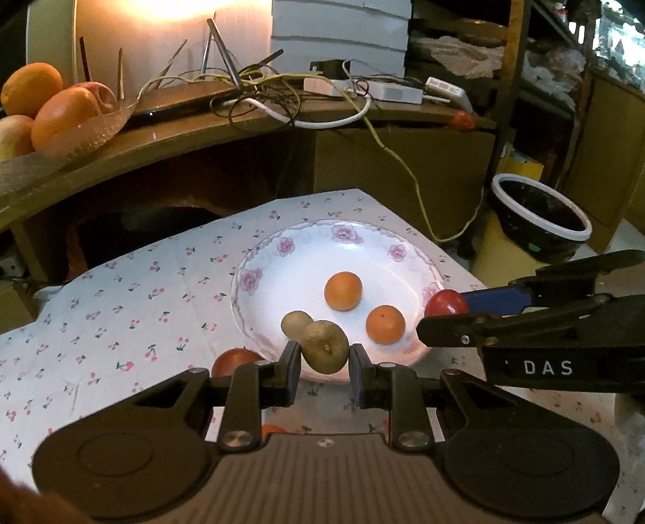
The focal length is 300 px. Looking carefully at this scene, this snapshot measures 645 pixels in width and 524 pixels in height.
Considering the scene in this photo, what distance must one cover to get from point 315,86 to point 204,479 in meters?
0.63

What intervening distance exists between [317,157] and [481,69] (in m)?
0.47

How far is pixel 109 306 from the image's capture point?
0.26 metres

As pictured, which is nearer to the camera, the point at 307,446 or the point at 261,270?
the point at 307,446

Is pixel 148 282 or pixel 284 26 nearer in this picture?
pixel 148 282

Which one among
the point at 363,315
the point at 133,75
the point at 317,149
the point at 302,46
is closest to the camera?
the point at 363,315

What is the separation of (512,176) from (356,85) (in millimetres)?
434

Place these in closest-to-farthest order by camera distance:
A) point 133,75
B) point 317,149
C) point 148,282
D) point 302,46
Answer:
point 148,282
point 317,149
point 133,75
point 302,46

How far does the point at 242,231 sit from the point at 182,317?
0.13m

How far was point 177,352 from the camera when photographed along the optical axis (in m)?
0.23

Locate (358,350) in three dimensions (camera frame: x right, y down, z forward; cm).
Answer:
(1.6, 3.3, 13.5)

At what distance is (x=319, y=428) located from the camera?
0.19 meters

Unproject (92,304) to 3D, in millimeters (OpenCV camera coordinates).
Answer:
(-252, 27, 254)

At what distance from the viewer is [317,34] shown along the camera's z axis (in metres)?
0.52

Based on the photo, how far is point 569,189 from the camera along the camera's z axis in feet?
3.16

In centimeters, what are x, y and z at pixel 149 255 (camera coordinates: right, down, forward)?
(-20.6, -2.8, 31.1)

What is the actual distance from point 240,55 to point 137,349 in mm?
630

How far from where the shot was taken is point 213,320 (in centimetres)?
25.4

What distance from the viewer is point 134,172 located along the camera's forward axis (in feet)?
1.13

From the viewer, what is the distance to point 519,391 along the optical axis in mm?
201

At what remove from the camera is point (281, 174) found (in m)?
0.44

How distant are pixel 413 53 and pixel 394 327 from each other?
0.82 m
